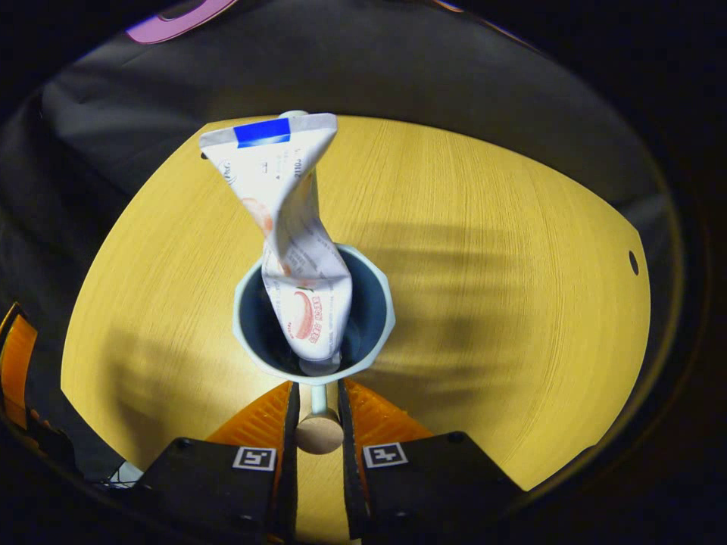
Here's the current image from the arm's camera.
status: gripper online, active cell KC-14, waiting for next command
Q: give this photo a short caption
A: gripper reaching for a cup on a table
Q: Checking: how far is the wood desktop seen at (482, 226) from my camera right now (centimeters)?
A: 29.7
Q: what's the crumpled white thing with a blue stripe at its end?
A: it looks like a squeezed tube, the kind toothpaste comes in.
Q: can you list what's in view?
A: a cup, a crumpled white tube, a wooden table, gripper fingers, dark fabric
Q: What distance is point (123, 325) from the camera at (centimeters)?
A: 21.5
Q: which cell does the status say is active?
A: KC-14
